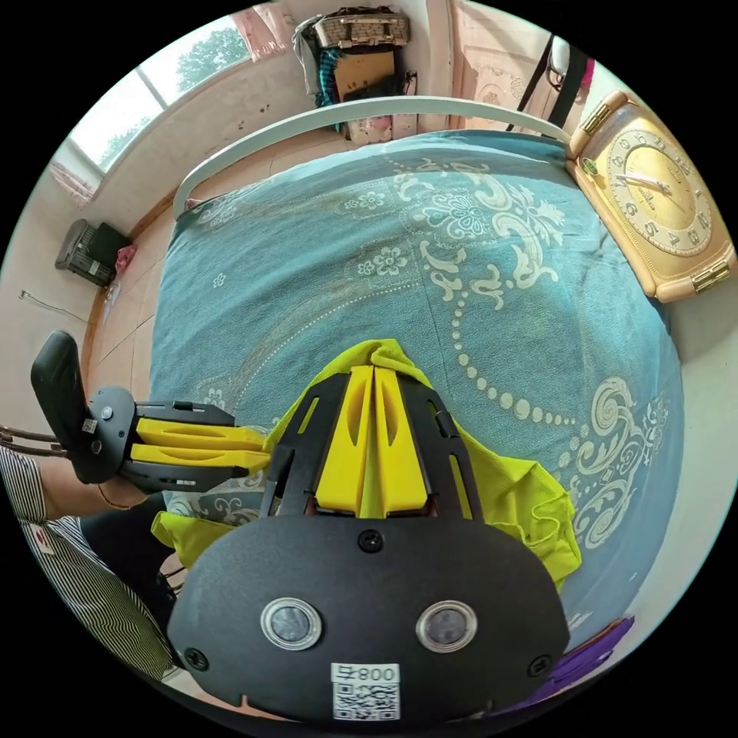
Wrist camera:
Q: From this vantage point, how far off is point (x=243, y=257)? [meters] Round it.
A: 0.29
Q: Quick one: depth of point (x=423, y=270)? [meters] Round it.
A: 0.27
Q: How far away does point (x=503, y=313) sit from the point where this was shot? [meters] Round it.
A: 0.25
